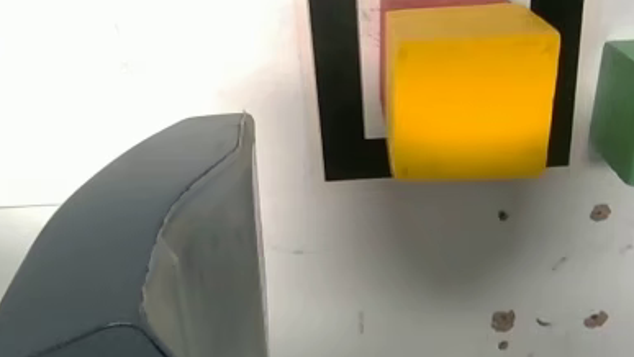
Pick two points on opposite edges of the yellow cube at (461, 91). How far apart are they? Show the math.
Actual span ≈ 4.2 cm
Edges: (389, 91), (554, 91)
Apparent span = 554 − 389 = 165 px
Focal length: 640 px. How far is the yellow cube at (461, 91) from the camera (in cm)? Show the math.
Depth = focal length × actual span ÷ apparent span = 640 × 4.2 ÷ 165 = 16.3 cm
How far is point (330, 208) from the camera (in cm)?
27.7
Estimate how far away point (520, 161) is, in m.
0.171
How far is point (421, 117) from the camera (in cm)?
16.9
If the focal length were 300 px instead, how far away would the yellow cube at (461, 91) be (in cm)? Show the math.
Depth = focal length × actual span ÷ apparent span = 300 × 4.2 ÷ 165 = 7.6 cm
